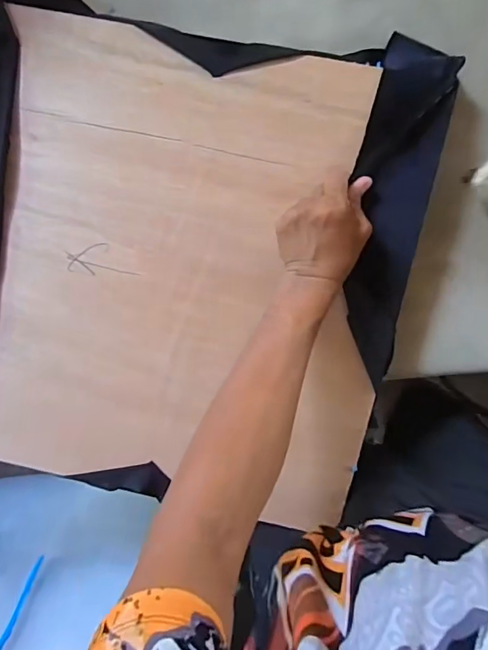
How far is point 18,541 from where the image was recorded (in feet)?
4.58

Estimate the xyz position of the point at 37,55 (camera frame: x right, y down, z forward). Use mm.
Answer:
(-235, -306, 471)

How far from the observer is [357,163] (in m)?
0.47

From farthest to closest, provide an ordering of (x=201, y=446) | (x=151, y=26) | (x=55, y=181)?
(x=55, y=181) → (x=151, y=26) → (x=201, y=446)

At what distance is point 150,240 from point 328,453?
13.12 inches

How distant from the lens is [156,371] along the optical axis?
1.871 ft

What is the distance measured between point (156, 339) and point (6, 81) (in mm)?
347

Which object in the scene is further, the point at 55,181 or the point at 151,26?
the point at 55,181

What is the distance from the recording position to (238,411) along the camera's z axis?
0.39 meters

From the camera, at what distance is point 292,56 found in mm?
454

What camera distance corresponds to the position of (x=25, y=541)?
1.40 metres

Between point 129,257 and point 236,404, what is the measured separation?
0.24 meters

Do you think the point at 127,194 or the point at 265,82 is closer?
the point at 265,82

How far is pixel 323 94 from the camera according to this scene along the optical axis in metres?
0.46

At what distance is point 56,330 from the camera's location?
55.6 cm

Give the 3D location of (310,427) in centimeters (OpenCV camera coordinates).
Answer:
(7.8, 11.7, 55.9)

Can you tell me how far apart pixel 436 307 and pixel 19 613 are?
1.21 meters

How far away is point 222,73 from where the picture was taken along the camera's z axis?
1.522 feet

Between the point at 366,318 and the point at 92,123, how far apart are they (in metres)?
0.39

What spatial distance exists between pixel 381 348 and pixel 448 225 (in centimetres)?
16.6

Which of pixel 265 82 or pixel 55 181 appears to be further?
pixel 55 181

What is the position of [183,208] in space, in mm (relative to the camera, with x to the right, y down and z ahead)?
(-71, -137, 511)

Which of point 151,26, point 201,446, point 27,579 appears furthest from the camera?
point 27,579
